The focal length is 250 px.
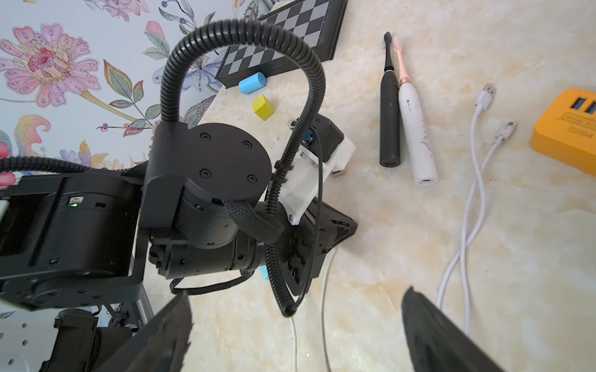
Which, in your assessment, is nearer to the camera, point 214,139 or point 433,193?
point 214,139

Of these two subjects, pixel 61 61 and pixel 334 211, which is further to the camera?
pixel 61 61

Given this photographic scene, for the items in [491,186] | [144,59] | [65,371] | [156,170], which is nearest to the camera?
[156,170]

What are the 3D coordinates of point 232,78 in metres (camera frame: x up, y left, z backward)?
(0.242, 0.159, -0.594)

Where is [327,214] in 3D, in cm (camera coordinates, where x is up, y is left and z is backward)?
(-2.6, -3.0, -26.0)

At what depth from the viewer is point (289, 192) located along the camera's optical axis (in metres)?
0.21

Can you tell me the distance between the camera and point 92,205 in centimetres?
15.3

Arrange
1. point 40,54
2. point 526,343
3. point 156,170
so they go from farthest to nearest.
point 40,54 > point 526,343 > point 156,170

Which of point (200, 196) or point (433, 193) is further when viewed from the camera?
point (433, 193)

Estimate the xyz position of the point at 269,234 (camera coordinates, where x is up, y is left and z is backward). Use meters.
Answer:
(-0.025, 0.016, -0.146)

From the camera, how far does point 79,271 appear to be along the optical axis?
13.9 cm

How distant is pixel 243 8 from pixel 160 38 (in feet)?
0.80

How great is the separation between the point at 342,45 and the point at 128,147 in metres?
0.56

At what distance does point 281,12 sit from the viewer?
552mm

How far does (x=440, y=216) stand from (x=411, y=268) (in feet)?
0.20

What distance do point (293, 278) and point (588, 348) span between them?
21.9 centimetres

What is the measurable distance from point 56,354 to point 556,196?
59.0 centimetres

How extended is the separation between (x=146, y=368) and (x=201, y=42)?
0.362 ft

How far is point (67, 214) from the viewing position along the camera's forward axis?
0.480ft

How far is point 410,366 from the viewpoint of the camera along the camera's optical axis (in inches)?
9.57

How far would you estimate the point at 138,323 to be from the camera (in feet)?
1.55

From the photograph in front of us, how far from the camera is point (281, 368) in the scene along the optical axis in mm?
310

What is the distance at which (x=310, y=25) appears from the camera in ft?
1.53
